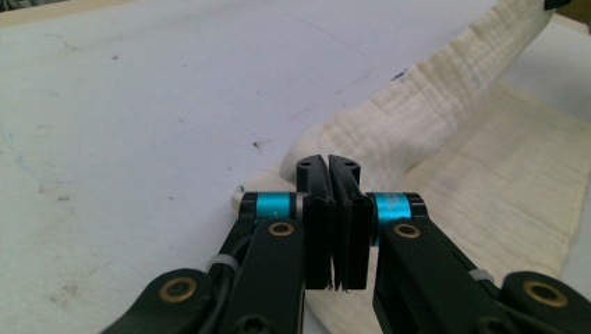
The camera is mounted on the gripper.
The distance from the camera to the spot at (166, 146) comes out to 19.9 cm.
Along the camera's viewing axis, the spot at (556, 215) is 20.1 cm out.
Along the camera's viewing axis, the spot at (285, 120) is 23.0 cm out.
